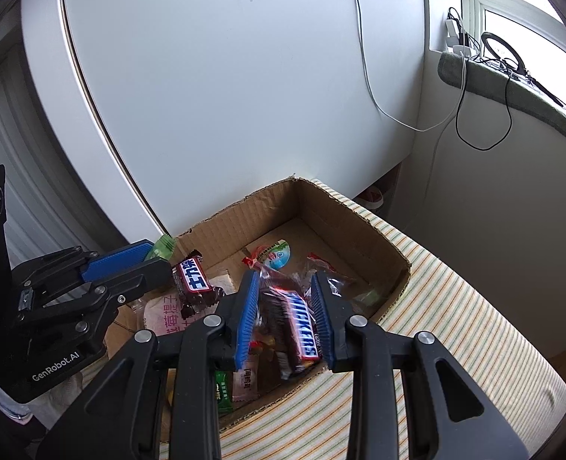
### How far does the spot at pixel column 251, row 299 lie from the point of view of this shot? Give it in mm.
99

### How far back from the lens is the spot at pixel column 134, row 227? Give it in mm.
207

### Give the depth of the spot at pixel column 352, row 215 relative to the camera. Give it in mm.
209

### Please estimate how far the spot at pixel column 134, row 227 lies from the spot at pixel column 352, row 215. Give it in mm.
223

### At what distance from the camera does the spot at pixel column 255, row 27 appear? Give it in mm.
163

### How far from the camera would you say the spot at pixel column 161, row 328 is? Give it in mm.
167

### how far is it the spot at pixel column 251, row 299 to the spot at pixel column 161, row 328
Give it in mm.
127

